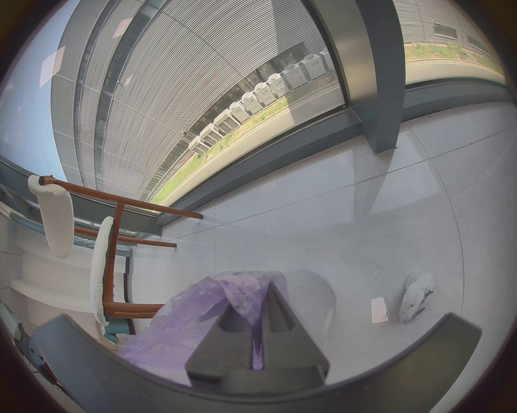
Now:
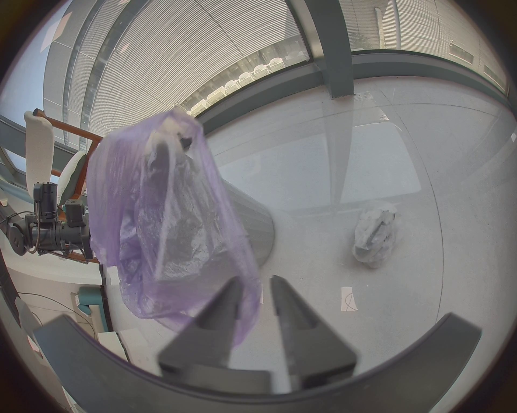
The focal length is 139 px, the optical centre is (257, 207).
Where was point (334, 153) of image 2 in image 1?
[383, 222]
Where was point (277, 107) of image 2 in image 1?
[317, 164]
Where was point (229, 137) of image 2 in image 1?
[267, 196]
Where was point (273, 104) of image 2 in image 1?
[312, 159]
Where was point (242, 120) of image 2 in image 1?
[279, 176]
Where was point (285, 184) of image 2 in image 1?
[340, 255]
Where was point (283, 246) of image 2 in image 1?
[341, 309]
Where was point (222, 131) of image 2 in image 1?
[257, 187]
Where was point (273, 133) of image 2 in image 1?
[319, 197]
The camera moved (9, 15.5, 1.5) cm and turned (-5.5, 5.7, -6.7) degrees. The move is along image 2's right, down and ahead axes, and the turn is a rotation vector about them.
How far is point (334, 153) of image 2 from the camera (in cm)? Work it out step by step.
In image 1: (383, 222)
Lens distortion: too large to triangulate
Depth by eye ≈ 26.0 cm
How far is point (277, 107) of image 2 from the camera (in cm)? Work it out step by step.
In image 1: (317, 164)
Lens distortion: too large to triangulate
Depth by eye ≈ 35.9 cm
